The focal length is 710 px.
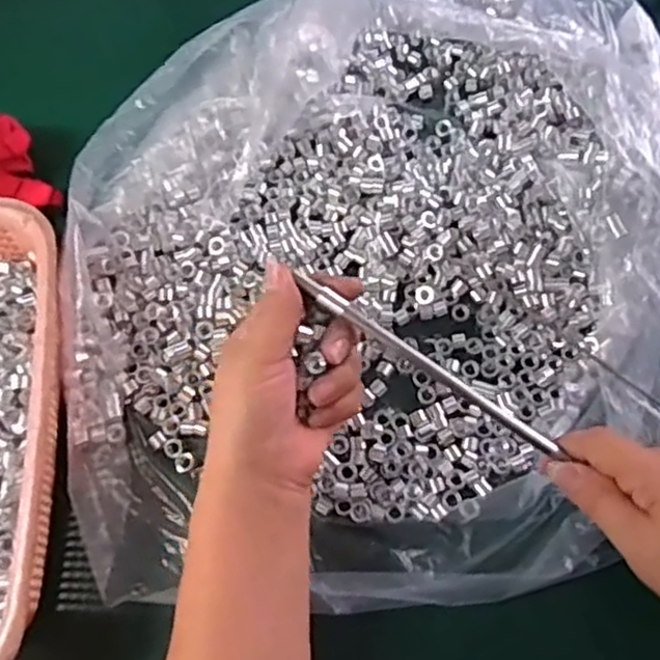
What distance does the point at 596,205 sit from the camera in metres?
0.470

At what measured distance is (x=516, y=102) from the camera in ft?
1.739

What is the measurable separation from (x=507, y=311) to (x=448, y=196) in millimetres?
94

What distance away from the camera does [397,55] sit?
0.570m

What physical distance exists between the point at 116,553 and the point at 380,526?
0.540 feet

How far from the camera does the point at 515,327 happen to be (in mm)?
477

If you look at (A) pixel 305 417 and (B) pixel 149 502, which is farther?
(B) pixel 149 502

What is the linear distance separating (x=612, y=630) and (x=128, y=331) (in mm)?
360

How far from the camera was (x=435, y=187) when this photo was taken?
510 millimetres

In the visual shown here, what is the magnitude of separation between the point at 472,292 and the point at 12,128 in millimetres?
360

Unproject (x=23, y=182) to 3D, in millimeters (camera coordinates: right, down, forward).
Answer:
(-221, -108, 538)

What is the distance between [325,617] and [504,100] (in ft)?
1.270

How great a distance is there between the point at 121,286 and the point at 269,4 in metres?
0.219

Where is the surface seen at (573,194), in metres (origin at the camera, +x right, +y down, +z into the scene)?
(0.169, -0.093, 0.478)

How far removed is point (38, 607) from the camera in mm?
444

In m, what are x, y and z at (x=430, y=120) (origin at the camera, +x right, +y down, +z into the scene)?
(0.081, -0.162, 0.548)

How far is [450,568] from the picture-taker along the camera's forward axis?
430mm

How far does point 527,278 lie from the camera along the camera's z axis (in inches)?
18.96

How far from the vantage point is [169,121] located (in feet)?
1.734
